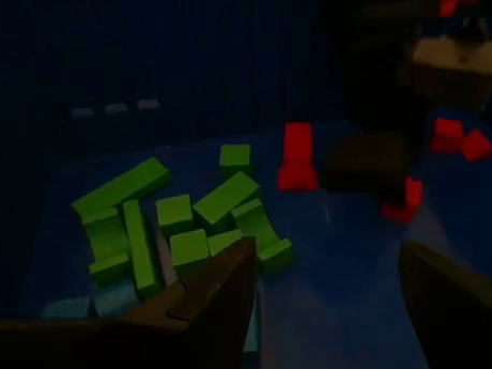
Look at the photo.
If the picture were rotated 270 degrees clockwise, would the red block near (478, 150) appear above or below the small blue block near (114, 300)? Above
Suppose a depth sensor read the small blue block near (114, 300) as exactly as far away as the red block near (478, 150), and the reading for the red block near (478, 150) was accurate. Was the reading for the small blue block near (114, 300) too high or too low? Too high
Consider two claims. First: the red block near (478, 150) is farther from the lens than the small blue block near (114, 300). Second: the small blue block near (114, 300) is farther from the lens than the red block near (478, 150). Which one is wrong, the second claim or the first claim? The second claim
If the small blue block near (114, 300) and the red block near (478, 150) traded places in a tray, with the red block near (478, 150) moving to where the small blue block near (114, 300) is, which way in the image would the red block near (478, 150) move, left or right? Left
